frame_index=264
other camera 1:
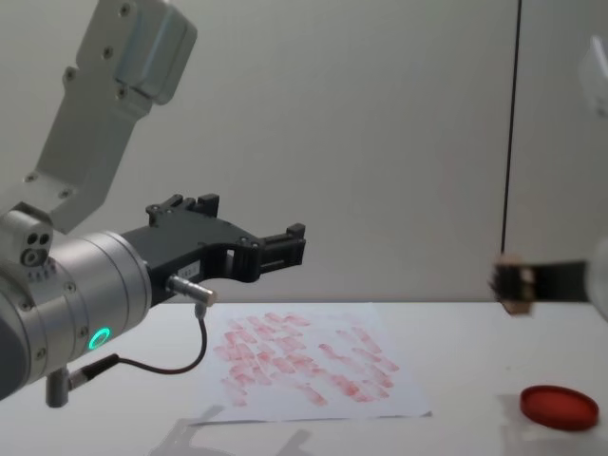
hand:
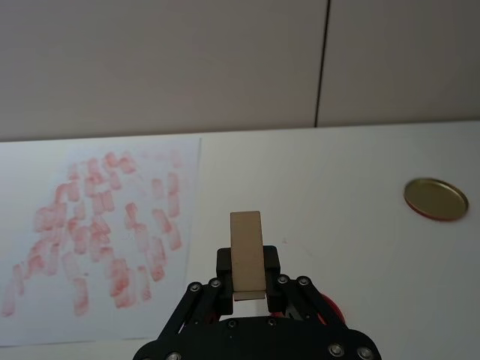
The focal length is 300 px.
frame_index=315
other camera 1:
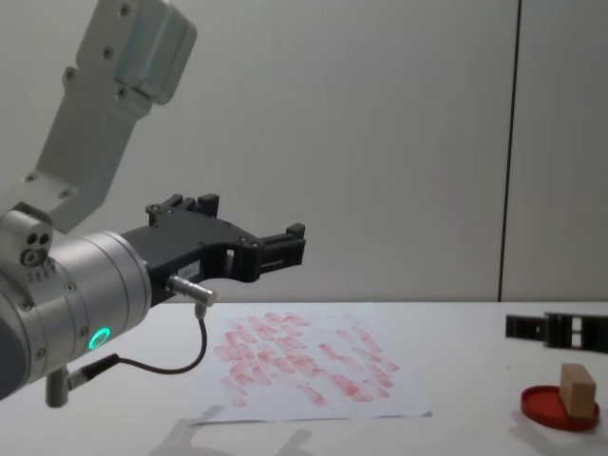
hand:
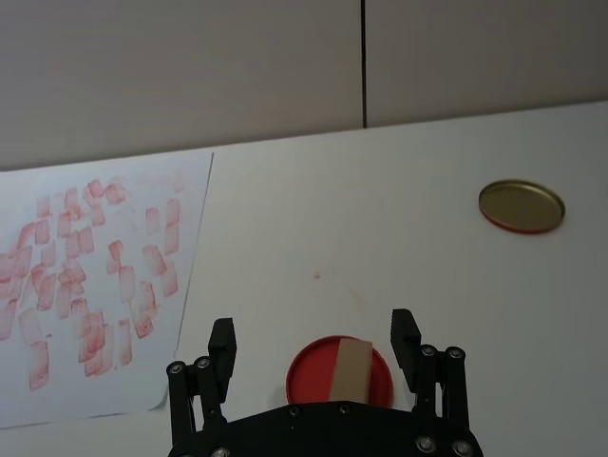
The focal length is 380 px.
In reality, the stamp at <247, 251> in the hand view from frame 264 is 18 mm wide.
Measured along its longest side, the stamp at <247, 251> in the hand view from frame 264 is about 49 mm.
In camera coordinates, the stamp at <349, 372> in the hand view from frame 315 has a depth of 212 mm.
